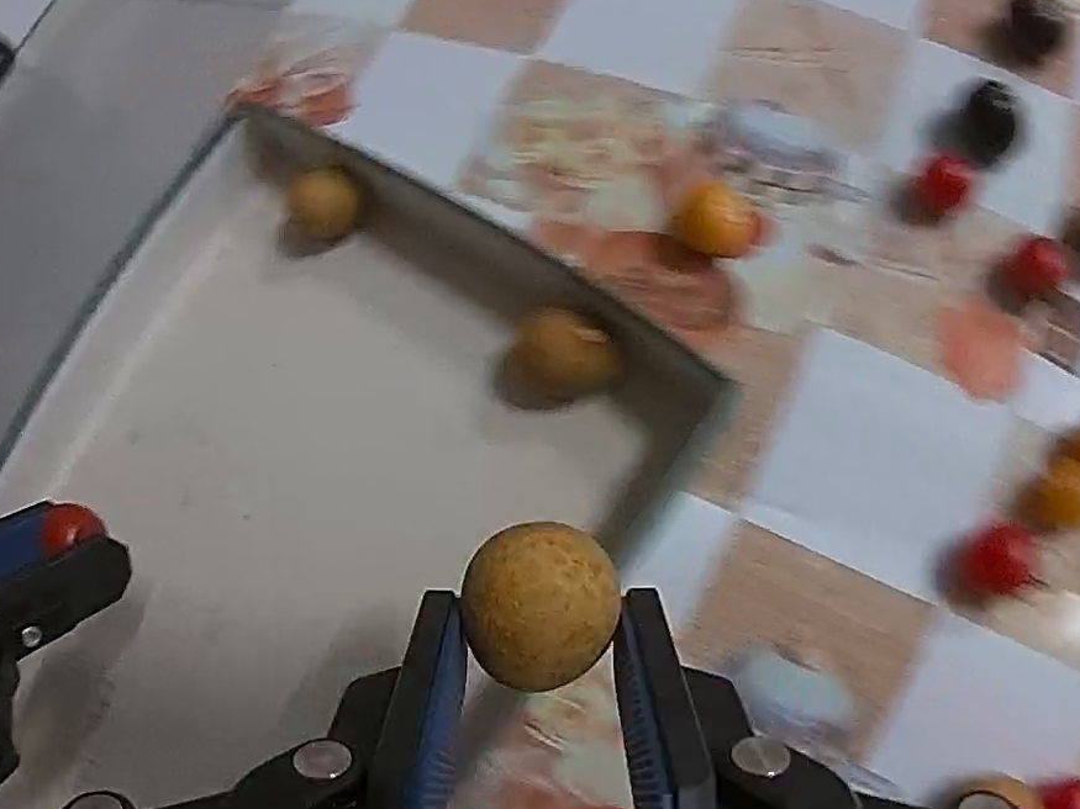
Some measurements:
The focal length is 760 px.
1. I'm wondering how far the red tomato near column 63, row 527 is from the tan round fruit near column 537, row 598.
14 cm
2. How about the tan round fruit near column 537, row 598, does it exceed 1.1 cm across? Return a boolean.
true
